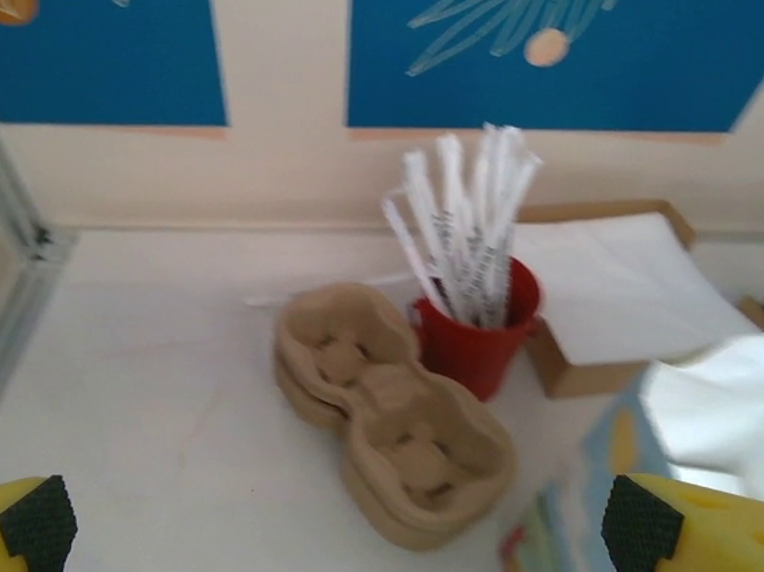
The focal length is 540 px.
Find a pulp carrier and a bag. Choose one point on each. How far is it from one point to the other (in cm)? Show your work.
Pulp carrier: at (387, 428), depth ≈ 40.3 cm
Bag: at (586, 524), depth ≈ 25.8 cm
Offset in the image plane ≈ 8.1 cm
Depth offset = 40.3 − 25.8 = 14.5 cm
Total distance = √(offset in the image plane² + depth offset²) = √(8.1² + 14.5²) = 16.6 cm
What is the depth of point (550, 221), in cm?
61.2
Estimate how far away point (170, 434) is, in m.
0.48
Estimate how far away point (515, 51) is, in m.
0.51
